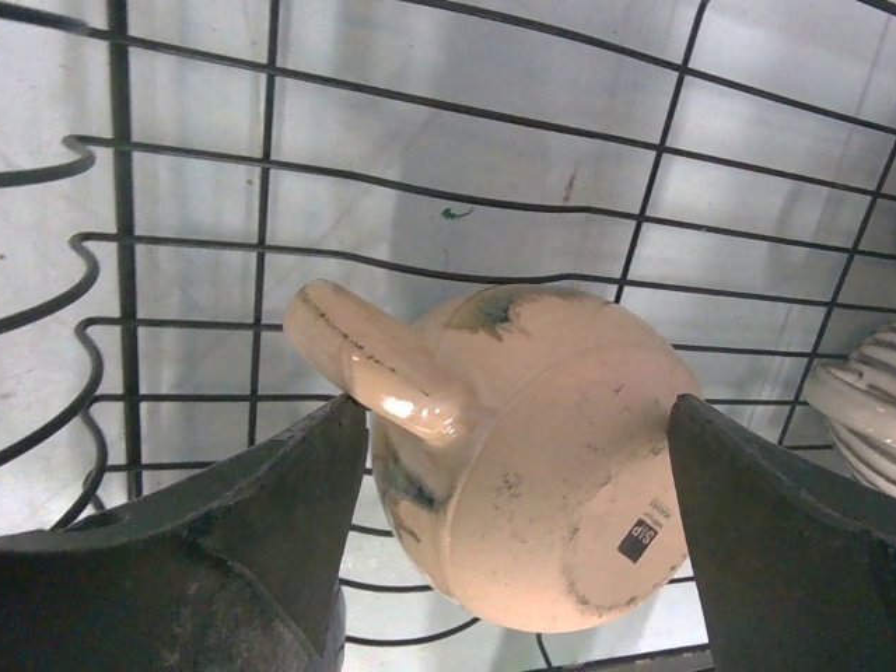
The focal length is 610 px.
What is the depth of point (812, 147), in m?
0.27
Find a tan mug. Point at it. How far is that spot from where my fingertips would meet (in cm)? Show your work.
Where the fingertips would meet: at (516, 404), depth: about 14.9 cm
Tan mug: at (520, 391), depth: about 14.6 cm
Ahead = object depth - fingertip depth = 14.6 - 14.9 = -0.3 cm
Right of the fingertips: about 0.1 cm
Down from the fingertips: about -0.4 cm
Total distance = sqrt(ahead^2 + right^2 + down^2) = sqrt((-0.3)^2 + 0.1^2 + (-0.4)^2) = 0.5 cm
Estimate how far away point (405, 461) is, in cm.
15.2
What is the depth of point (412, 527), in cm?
15.2
